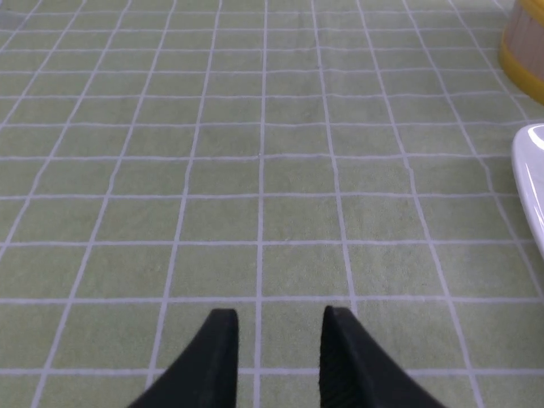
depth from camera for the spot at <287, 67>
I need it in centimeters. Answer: 44.6 centimeters
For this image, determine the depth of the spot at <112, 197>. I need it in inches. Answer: 12.7 inches
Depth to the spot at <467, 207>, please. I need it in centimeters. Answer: 31.6 centimeters
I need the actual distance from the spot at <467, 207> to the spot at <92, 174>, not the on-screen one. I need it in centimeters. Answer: 24.1 centimeters
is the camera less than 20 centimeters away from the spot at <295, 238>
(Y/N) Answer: N
